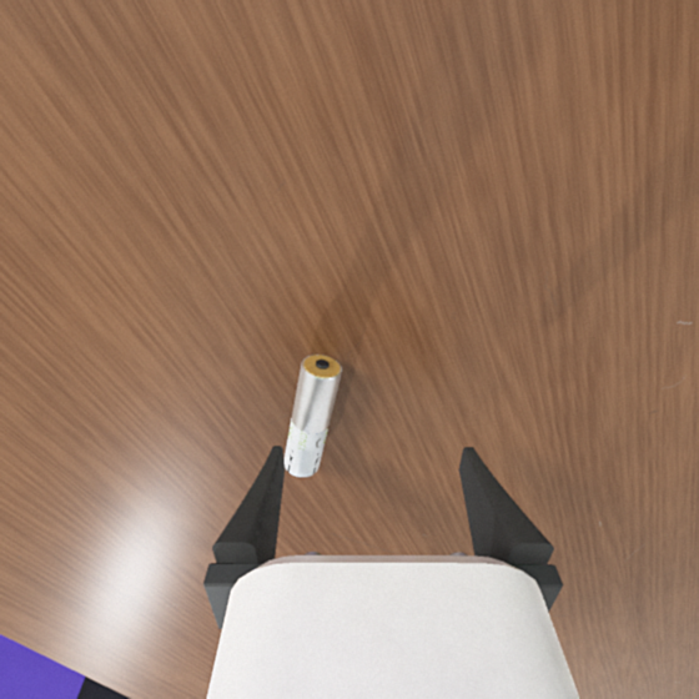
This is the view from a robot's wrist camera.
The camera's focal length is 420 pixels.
Q: What is the projected distance from the fingertips to the spot at pixel (425, 452) along the approach direction? Roughly is fine.
A: 1 inch
Q: How far are the gripper fingertips from the battery at (311, 413)? Roughly is fine.
A: 1 inch
Q: Am I, at my fingertips, closer than 3 inches to the spot at pixel (591, 386)? Answer yes or no.
A: no
Q: Determine whether the gripper is lined up with the spot at pixel (425, 452) to a tolerance of 2 inches. Answer yes or no.
A: yes
Q: Determine whether the spot at pixel (176, 171) is positioned to the right of the gripper in the frame. Answer yes or no.
A: no
